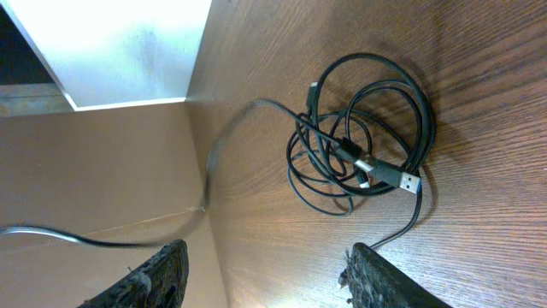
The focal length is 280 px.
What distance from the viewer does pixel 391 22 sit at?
0.214 metres

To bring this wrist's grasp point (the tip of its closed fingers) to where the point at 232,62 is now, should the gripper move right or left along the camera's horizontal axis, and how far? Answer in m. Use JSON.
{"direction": "left", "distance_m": 0.074}

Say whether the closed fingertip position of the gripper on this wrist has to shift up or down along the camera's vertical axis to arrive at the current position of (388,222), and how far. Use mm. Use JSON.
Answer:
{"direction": "down", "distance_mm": 28}

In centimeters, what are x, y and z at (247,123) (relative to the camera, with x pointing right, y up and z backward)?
(-4.4, 5.5, -52.0)

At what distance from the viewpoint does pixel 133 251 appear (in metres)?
0.882

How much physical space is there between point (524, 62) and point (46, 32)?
0.776m

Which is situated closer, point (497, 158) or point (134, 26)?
point (497, 158)

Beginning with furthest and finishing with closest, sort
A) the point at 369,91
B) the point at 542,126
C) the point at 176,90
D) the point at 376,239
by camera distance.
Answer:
the point at 176,90 → the point at 376,239 → the point at 369,91 → the point at 542,126

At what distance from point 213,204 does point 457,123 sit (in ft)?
2.701

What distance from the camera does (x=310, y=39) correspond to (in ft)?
1.013

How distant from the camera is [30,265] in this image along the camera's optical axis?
77.4 cm

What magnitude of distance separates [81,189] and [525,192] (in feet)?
3.362

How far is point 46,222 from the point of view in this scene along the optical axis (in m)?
0.809

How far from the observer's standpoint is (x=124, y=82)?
0.825 meters

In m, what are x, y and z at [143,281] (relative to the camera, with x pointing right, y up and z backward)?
(-0.030, -0.030, -0.065)

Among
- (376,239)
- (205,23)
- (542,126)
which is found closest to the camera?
(542,126)

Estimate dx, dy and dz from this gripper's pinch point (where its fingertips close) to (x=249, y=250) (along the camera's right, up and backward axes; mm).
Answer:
(-48, -187, -540)

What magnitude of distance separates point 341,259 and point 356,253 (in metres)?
0.256

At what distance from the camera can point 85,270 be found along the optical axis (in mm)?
822

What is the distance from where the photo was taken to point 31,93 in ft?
3.054

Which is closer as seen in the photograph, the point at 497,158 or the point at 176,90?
the point at 497,158

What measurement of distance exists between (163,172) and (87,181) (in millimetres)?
228

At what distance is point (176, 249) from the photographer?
8.5cm

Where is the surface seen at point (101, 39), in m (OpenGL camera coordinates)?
(-0.394, 0.263, -0.638)

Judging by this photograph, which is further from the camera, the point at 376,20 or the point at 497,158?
the point at 376,20

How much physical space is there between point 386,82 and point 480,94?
64 millimetres

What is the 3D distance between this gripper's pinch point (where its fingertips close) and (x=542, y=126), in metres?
0.157
